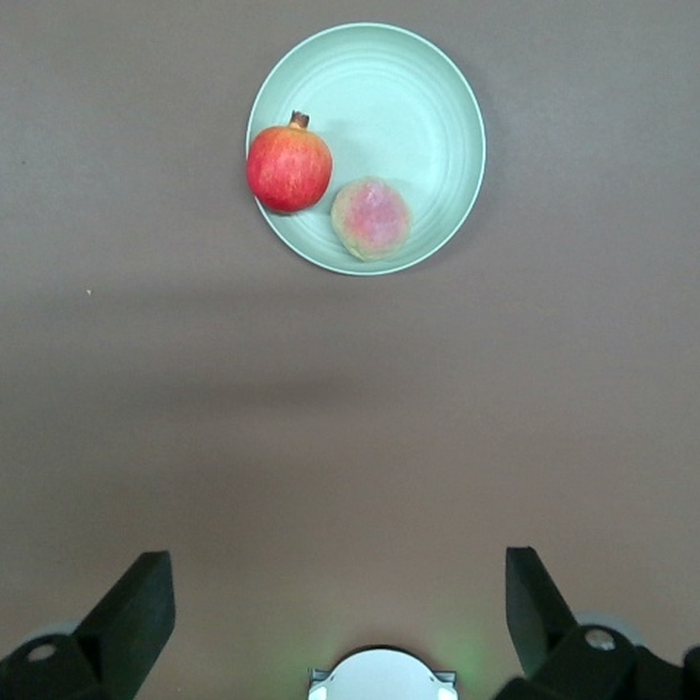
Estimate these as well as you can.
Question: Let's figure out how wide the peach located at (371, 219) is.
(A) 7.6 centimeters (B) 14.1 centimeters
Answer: (A) 7.6 centimeters

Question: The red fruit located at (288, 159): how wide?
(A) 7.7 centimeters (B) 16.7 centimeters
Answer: (A) 7.7 centimeters

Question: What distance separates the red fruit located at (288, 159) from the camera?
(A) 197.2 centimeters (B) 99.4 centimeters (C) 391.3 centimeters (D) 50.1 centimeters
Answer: (D) 50.1 centimeters

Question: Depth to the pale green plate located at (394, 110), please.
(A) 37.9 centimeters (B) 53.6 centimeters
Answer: (B) 53.6 centimeters

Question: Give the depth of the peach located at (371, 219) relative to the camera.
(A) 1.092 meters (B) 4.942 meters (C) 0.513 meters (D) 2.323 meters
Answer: (C) 0.513 meters

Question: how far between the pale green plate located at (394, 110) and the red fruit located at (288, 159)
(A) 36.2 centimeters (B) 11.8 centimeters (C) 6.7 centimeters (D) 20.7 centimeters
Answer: (B) 11.8 centimeters

